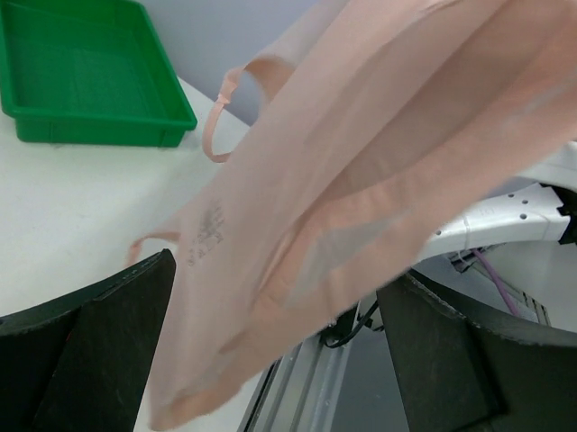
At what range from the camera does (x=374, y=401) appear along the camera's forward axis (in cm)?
47.4

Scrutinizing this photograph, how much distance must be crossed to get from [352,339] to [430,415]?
1.473ft

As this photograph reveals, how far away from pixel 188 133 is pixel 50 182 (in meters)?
0.250

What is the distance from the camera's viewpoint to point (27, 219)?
1.329ft

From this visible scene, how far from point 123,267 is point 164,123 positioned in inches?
8.88

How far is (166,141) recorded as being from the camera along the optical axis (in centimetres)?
56.8

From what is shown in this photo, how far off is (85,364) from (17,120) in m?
0.473

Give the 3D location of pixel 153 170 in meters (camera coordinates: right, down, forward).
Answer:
(-0.205, -0.074, 0.540)

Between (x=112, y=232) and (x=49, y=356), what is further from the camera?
(x=112, y=232)

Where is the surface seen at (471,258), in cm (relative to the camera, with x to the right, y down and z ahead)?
(40.5, 8.9, 76.8)

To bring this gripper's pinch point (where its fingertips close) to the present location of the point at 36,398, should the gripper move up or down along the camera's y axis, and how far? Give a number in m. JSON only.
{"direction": "down", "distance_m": 0.018}

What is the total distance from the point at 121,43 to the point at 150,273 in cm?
74.0

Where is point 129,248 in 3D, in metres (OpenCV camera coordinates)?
(-0.197, 0.038, 0.438)

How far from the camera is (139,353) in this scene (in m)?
0.116

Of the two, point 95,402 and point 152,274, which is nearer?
point 95,402

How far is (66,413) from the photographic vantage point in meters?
0.079

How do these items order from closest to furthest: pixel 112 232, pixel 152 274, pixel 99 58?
1. pixel 152 274
2. pixel 112 232
3. pixel 99 58

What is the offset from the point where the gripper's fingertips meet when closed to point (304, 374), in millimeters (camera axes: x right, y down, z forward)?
(28, 182, 299)

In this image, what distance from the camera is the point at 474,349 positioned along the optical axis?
0.071m

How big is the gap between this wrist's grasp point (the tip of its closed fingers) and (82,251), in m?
0.354

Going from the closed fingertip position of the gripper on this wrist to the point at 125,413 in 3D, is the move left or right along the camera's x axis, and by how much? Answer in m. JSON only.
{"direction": "left", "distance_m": 0.044}

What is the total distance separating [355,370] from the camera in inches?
19.25

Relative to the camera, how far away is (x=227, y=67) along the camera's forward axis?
0.725 m

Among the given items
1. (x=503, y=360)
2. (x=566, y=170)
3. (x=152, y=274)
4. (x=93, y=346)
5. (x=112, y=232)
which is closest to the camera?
(x=503, y=360)

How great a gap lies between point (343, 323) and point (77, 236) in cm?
36.6

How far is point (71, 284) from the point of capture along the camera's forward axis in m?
0.384

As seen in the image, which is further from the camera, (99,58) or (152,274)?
(99,58)
